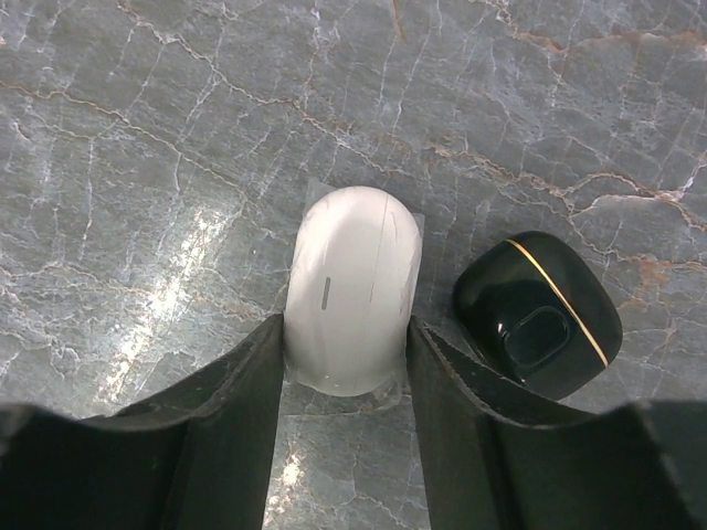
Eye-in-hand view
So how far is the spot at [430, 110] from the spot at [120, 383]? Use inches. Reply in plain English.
From the spot at [430, 110] to the spot at [120, 383] it is 5.8 inches.
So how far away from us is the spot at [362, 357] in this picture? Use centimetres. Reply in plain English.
The spot at [362, 357] is at a depth of 13.2 centimetres.
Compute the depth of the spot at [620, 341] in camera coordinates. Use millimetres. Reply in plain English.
The z-distance from the camera to the spot at [620, 341] is 138 millimetres.
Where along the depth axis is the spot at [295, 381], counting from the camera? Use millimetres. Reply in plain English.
Looking through the camera, the spot at [295, 381] is about 156 millimetres away.
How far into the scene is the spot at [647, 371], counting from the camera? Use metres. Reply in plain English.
The range from the camera to the spot at [647, 371] is 0.158 metres.
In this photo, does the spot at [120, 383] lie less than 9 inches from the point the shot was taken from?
Yes
